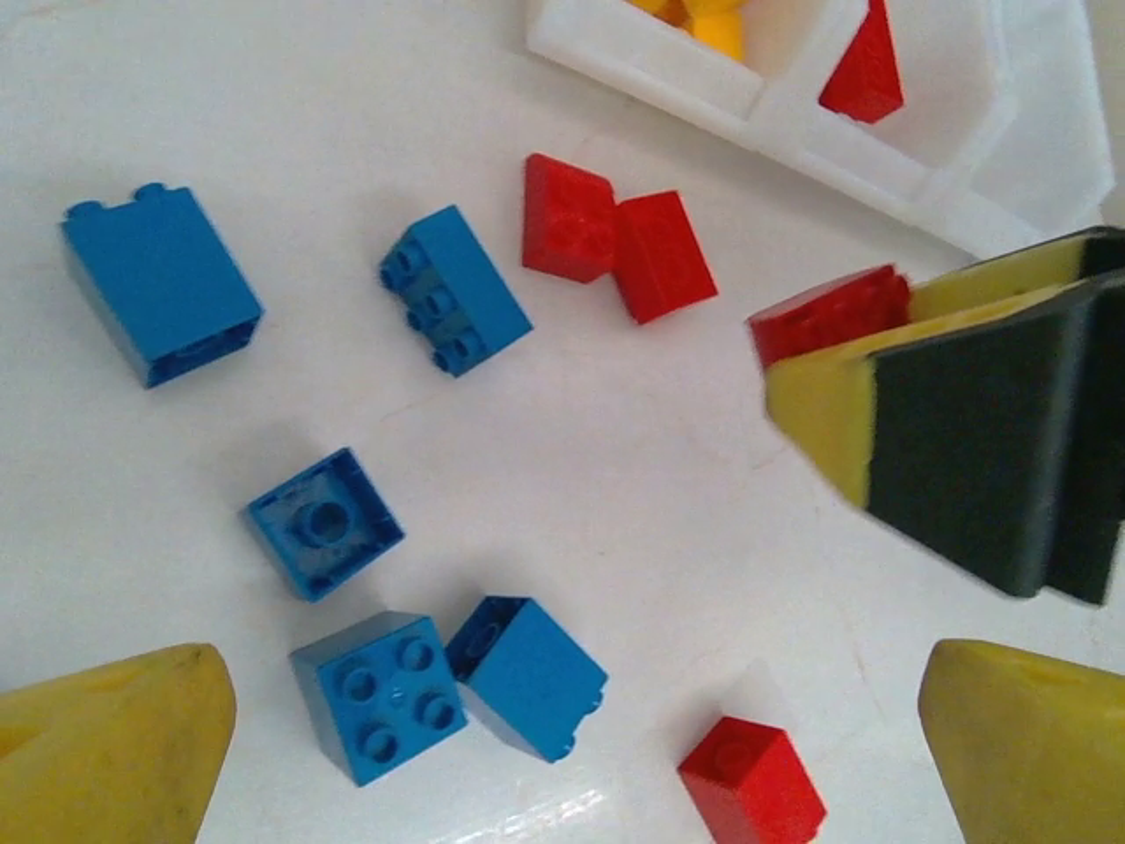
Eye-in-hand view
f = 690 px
gripper aperture needed for the lego at 322,526? Report lengths in inches. Leave out the unit.
1.3
Is it the lego at 322,526 or the white translucent plastic tray at 974,57 that's closer to the camera?
lego
How far does the blue brick at 159,273 lie from the point of view of this shot? Report lengths in inches. Leave out the unit.
6.8
Not the pixel distance, the real one: how far is the lego at 322,526 from the white translucent plastic tray at 974,57? Report lengths in inches. Leave out the unit.
15.2
